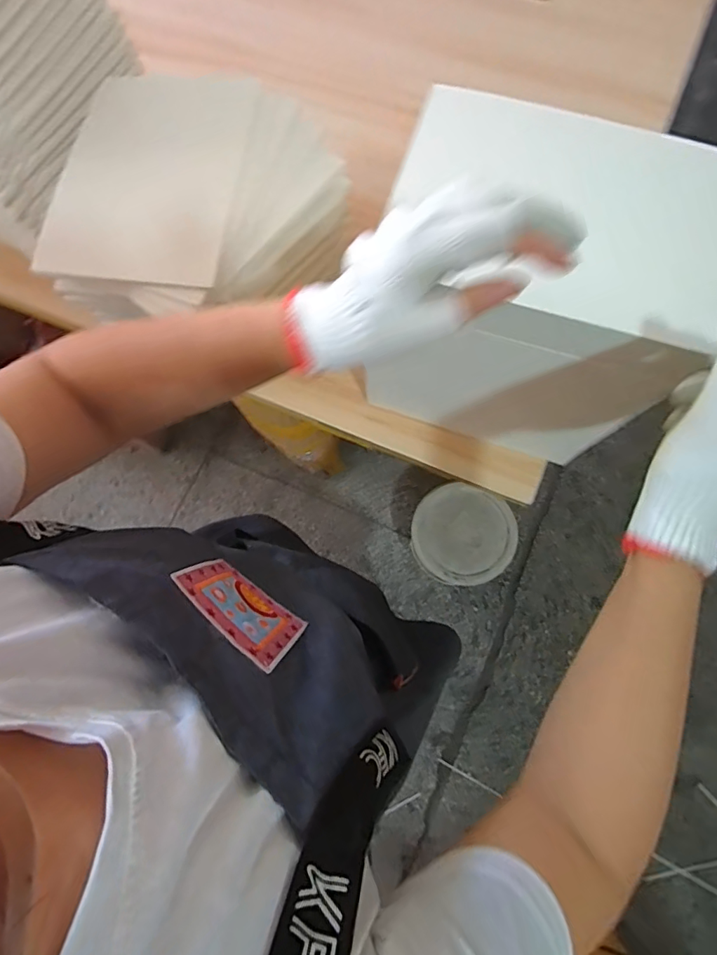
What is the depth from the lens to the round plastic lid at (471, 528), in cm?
121.0
